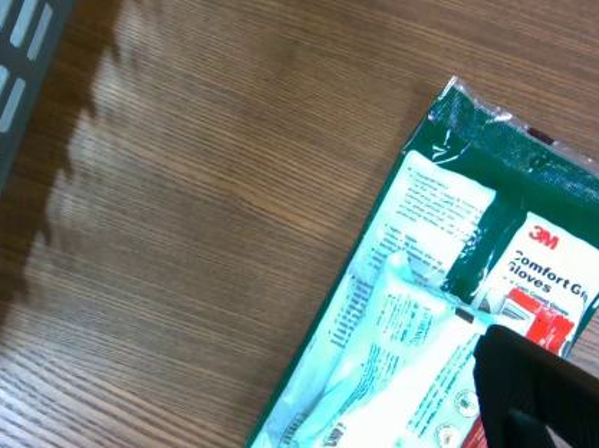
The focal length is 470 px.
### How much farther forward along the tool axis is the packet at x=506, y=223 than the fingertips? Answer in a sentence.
Projected onto the approach axis, the distance from the fingertips to the packet at x=506, y=223 comes to 14.9 cm.

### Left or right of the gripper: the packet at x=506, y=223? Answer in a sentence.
The packet at x=506, y=223 is positioned to the gripper's right.

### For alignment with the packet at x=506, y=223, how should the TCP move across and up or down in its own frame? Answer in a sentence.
In the tool frame, pointing the fingers straight at the packet at x=506, y=223 calls for a shift of 14.9 cm to the right and 5.5 cm down.

